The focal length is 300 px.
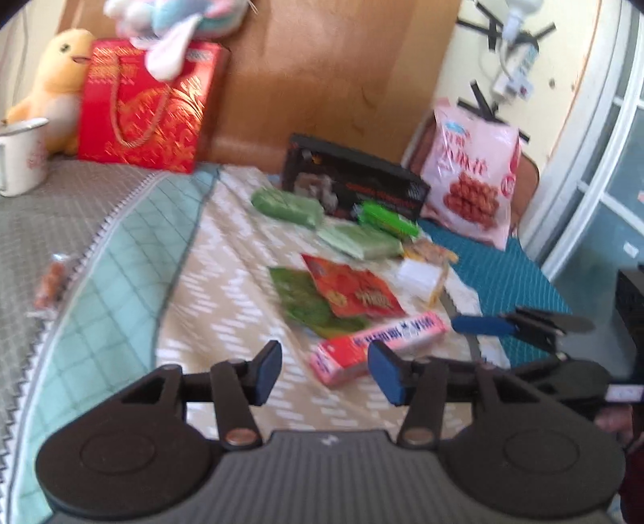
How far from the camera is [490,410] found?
0.065 metres

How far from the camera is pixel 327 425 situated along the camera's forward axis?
16.1 centimetres

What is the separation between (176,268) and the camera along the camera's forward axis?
0.216 m

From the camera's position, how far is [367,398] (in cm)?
18.6

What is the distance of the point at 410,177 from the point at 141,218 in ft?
1.106

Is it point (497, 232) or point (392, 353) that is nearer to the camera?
point (392, 353)

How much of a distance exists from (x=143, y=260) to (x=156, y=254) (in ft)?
0.054

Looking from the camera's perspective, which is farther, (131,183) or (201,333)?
(131,183)

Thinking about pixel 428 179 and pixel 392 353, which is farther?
pixel 428 179

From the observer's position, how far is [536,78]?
446 mm

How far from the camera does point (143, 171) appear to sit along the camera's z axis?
0.328 meters

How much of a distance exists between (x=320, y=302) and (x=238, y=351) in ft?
0.256

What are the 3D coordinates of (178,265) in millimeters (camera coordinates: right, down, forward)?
(-122, -9, 220)

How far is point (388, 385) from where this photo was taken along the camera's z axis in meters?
0.107

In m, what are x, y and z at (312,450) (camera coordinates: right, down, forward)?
(-0.004, 0.036, 0.055)

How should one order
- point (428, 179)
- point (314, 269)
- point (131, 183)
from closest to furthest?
point (314, 269) < point (131, 183) < point (428, 179)

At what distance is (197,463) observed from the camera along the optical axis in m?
0.048

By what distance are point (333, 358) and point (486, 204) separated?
1.444 feet

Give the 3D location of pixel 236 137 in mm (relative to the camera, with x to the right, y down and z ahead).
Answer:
(-162, -243, 464)

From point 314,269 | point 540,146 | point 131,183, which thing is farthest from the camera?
point 540,146

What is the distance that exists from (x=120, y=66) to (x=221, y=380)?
0.441 m

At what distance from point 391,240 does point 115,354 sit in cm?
29.0

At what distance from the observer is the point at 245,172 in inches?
16.67
